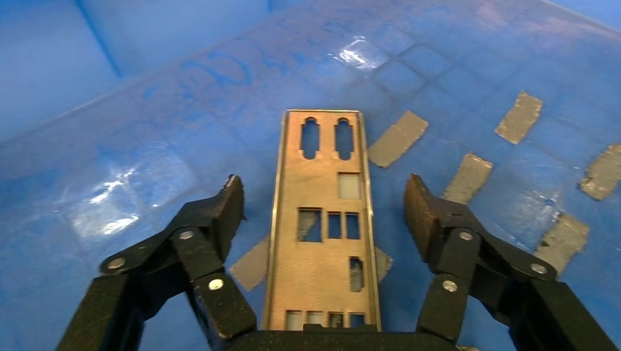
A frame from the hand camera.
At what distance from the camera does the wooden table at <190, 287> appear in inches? Not found.
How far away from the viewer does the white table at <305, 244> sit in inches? No white table in this image.
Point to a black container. Not in view.
